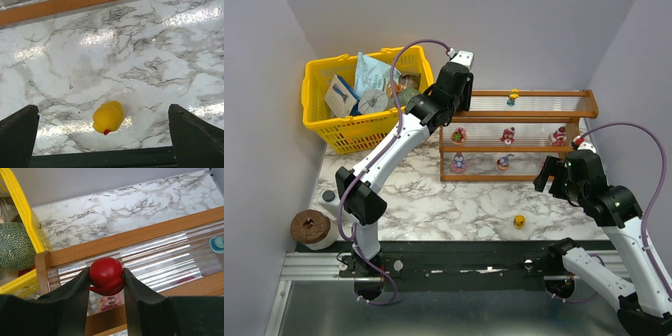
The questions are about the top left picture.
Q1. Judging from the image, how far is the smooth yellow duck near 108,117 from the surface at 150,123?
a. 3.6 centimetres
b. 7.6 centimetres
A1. b.

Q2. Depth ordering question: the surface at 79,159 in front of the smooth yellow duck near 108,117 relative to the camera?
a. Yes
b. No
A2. b.

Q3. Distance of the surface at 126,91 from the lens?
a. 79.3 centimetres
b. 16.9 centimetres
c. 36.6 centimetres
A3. c.

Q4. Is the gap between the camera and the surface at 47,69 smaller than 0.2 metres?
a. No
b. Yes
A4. a.

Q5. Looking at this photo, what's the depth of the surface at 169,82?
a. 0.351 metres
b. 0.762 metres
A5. a.

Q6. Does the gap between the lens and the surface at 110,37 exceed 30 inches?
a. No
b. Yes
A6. a.

